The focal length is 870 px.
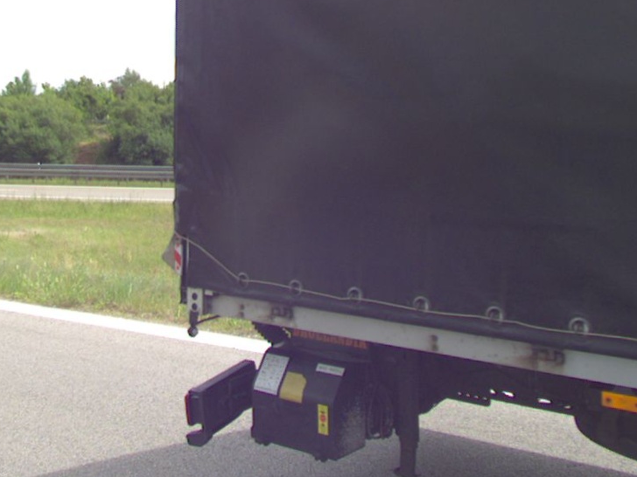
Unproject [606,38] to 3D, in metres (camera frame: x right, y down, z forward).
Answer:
(0.78, -0.54, 2.51)

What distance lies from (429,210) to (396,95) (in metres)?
0.36

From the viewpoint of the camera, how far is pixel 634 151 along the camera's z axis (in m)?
2.50

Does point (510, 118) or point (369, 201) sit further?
point (369, 201)

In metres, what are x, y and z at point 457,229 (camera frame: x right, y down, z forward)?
(0.41, -0.03, 2.79)

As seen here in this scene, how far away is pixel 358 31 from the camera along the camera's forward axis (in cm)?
284

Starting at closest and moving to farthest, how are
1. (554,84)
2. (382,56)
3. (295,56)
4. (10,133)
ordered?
(554,84)
(382,56)
(295,56)
(10,133)

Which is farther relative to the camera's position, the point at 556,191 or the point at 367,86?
the point at 367,86

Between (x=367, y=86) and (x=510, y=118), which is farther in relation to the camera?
(x=367, y=86)

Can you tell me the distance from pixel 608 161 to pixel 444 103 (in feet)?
1.61

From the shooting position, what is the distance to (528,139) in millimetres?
2631

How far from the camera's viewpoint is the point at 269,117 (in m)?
3.08

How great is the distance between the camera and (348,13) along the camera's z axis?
2877 mm

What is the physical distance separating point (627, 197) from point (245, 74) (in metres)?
1.31

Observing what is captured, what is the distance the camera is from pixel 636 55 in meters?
2.49

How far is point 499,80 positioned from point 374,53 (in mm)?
442

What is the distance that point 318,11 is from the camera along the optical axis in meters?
2.97

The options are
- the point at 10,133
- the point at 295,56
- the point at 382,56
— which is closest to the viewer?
the point at 382,56

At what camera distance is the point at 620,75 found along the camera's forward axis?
2504mm

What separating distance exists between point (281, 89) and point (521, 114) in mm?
813

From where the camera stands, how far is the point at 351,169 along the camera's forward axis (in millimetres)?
2939

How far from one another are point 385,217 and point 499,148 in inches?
18.1

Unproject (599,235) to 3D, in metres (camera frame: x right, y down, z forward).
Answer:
(0.75, -0.02, 2.55)
